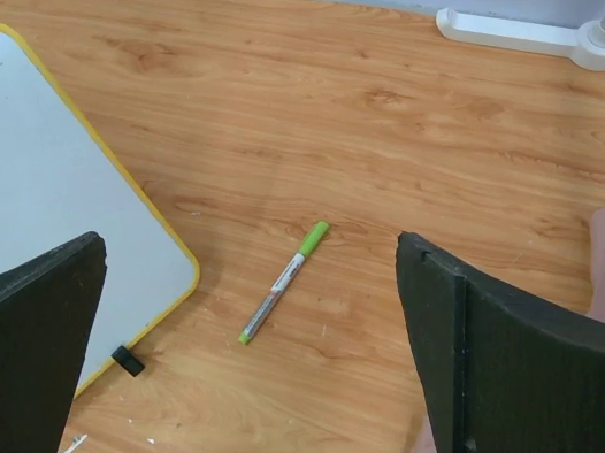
Find: distance between gripper tips and the green marker cap at (319, 229). (in centimetres)
Answer:
35.1 cm
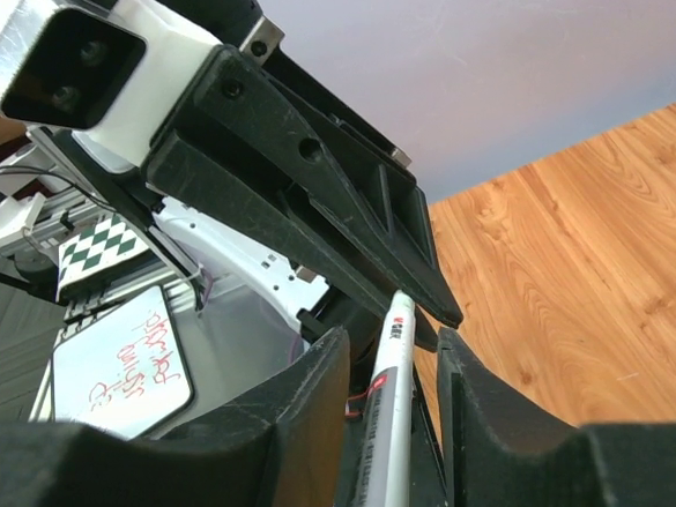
Find: distance between gripper tips and the marker. (in centimetres)
Answer:
5.8 cm
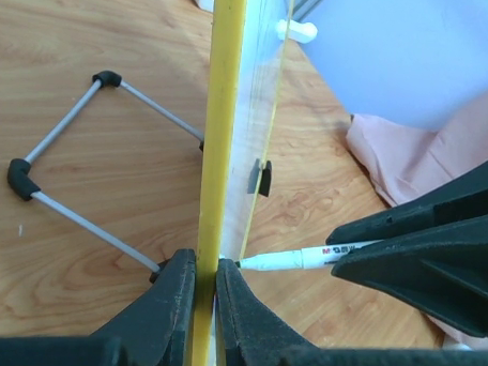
Find: distance between gripper tips and the white marker at (317, 256). (in centimetres)
Answer:
8.0 cm
